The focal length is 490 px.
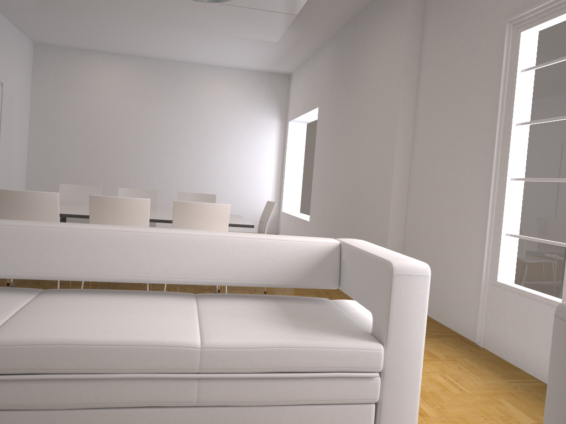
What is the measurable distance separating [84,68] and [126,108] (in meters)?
1.11

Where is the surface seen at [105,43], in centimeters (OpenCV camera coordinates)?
(-335, -299, 927)

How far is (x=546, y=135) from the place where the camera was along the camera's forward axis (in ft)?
10.9

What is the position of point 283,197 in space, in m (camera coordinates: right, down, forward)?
(0.01, -0.09, 10.57)

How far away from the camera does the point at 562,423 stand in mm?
1478

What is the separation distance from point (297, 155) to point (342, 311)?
27.0 ft

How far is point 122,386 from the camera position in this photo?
1807 millimetres

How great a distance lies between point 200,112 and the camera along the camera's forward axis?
407 inches

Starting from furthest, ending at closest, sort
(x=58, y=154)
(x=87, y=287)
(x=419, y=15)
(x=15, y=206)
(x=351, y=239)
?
(x=58, y=154) > (x=419, y=15) > (x=87, y=287) > (x=15, y=206) > (x=351, y=239)

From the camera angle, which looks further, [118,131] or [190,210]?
[118,131]

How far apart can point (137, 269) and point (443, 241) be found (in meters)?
2.96

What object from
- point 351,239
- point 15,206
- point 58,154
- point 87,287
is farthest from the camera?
point 58,154

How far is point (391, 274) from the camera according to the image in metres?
2.01

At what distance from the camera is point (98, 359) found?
178 cm

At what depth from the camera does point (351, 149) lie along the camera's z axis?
6456 millimetres

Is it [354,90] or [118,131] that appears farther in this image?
[118,131]

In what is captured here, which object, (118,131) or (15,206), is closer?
(15,206)

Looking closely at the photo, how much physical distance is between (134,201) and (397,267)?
8.48ft

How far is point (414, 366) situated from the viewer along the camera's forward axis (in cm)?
205

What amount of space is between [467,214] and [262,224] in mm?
2179

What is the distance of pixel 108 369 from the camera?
1.79 m

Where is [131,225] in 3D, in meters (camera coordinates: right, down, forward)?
(-1.25, 0.20, 4.04)

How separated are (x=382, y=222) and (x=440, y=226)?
0.91m
